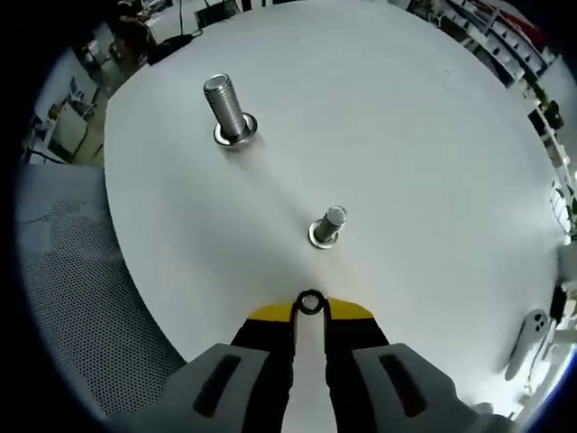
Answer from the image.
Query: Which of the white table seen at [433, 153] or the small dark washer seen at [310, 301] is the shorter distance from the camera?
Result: the small dark washer
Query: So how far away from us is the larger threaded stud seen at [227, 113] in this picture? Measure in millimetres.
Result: 110 millimetres
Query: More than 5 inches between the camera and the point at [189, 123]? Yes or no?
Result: yes
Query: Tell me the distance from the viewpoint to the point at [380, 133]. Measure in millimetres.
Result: 159 millimetres
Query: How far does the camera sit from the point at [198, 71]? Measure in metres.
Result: 0.183 metres
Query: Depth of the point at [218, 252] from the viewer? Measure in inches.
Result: 5.1 inches
